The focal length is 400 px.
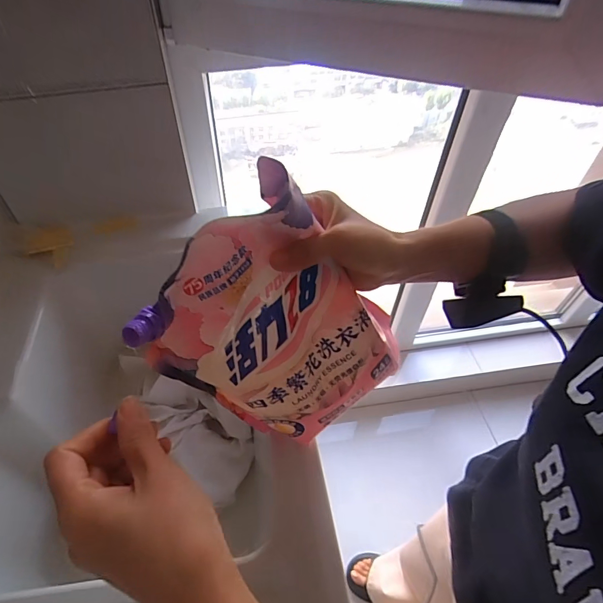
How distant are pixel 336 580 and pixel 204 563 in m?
0.234

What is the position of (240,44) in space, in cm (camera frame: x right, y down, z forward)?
(-8.5, -34.7, 53.8)

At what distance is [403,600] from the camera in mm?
980

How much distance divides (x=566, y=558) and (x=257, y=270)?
23.6 cm

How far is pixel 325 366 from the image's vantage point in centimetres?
37.2

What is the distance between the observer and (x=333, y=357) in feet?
1.219

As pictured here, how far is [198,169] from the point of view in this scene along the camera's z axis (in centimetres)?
81.1

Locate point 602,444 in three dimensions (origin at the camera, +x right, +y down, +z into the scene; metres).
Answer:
(0.140, 0.067, 0.203)

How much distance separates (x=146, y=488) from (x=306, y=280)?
0.639ft

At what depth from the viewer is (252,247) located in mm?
294

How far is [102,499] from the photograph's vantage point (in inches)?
7.59

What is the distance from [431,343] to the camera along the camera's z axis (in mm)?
1428

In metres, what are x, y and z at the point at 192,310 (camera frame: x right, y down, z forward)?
(-0.082, 0.007, 0.294)

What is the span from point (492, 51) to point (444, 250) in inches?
10.56

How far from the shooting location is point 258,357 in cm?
33.4

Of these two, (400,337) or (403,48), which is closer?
(403,48)

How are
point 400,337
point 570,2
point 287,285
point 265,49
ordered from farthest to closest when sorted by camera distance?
point 400,337 → point 265,49 → point 570,2 → point 287,285

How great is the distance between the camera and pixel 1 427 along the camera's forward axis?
19.72 inches

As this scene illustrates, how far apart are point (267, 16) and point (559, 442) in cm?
53.8

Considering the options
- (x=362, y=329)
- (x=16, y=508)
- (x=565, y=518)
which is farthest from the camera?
(x=16, y=508)

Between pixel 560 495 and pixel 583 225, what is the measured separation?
0.724 ft

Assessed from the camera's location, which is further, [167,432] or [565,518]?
[167,432]
